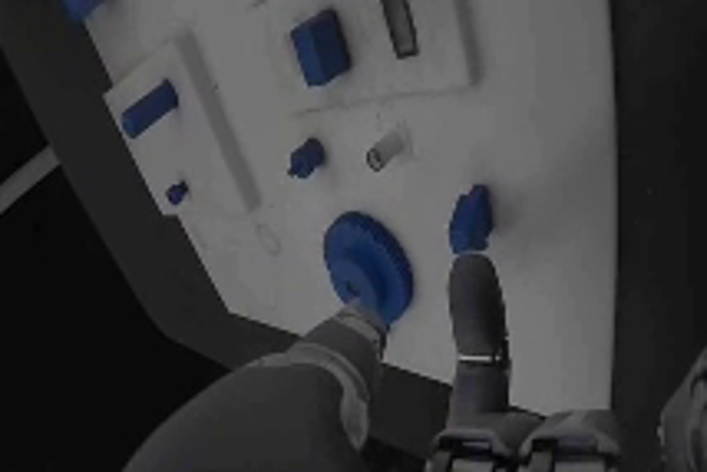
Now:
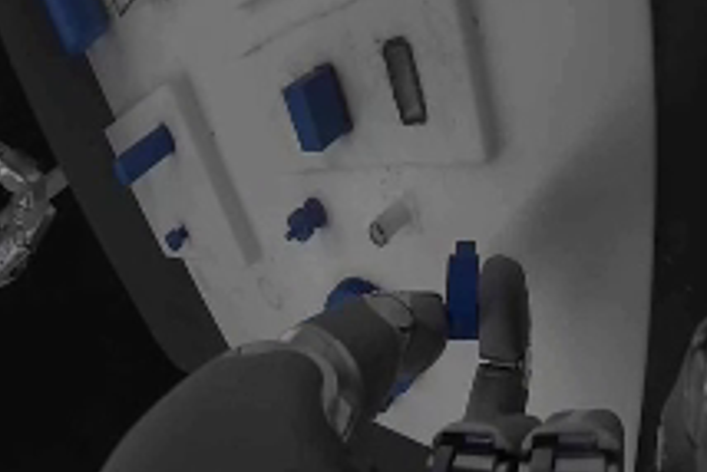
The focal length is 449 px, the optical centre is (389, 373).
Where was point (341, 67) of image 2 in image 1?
[342, 11]
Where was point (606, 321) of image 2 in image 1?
[579, 225]
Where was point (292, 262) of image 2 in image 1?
[291, 203]
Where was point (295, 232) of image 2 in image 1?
[296, 169]
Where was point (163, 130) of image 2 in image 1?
[166, 86]
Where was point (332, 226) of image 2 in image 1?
[330, 162]
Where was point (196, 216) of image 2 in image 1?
[197, 168]
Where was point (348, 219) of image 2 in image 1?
[345, 154]
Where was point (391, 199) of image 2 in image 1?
[386, 130]
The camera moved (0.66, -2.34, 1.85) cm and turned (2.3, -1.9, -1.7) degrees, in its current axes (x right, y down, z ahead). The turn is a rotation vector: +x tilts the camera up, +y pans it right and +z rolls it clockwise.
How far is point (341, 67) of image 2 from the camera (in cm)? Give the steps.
Same point in image 1: (342, 11)
Lens distortion: too large to triangulate
Depth by eye ≈ 14.0 cm
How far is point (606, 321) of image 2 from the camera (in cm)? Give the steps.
Same point in image 1: (579, 225)
Lens distortion: too large to triangulate
Depth by eye ≈ 14.1 cm
